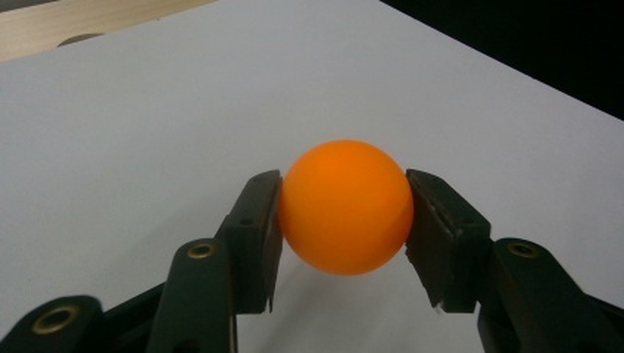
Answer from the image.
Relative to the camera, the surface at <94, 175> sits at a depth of 15.5 centimeters.
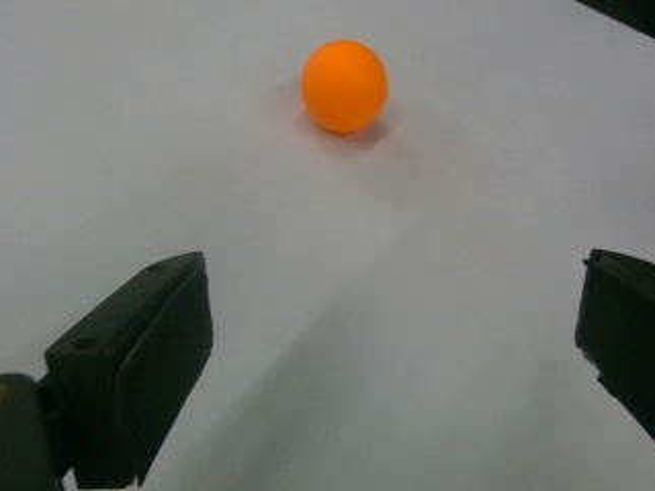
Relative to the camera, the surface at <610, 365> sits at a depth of 7.3 centimeters.
